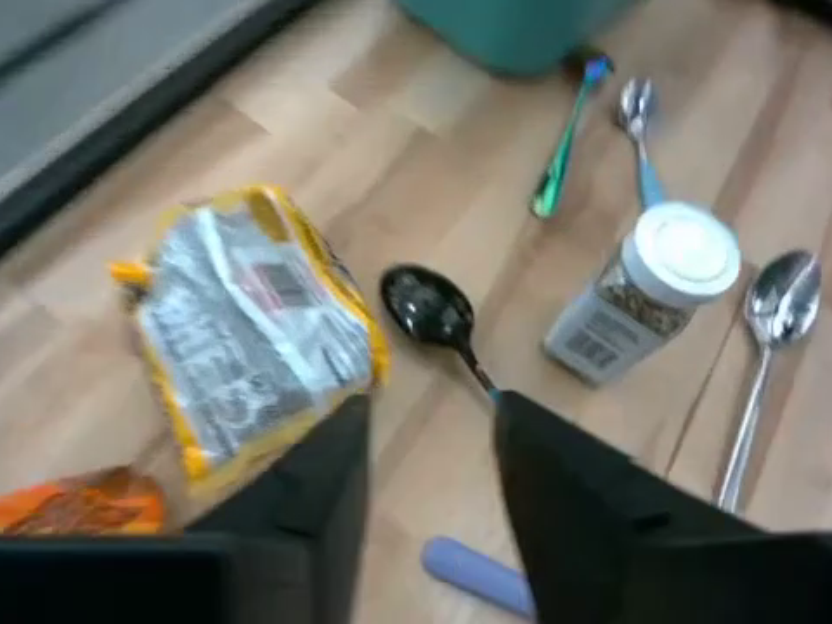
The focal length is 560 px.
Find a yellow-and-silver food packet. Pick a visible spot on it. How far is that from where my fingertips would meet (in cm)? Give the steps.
Where the fingertips would meet: pixel (435, 415), depth ≈ 11.0 cm
Yellow-and-silver food packet: pixel (259, 321), depth ≈ 26.9 cm
Ahead = object depth - fingertip depth = 26.9 - 11.0 = 15.9 cm
Right of the fingertips ≈ -6.9 cm
Down from the fingertips ≈ -1.7 cm
Distance = √(ahead² + right² + down²) = √(15.9² + (-6.9)² + (-1.7)²) = 17.4 cm
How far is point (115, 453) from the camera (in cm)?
27.4
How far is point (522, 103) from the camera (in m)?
0.401
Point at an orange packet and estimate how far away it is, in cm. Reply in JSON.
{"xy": [58, 505], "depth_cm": 21.1}
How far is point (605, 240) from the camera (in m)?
0.359
